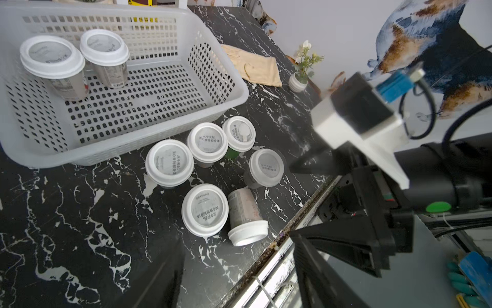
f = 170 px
1. If an outpainting tool extended the scene outward past the wide white printed lid located at [205, 205], away from the cup lid located at [52, 59], which border would grow, right or left?
right
2. If the wrist rolled 180 degrees so the camera is upside down, would the cup lid located at [52, 59] show up to the left or right of the wide white printed lid located at [205, 205]?
right
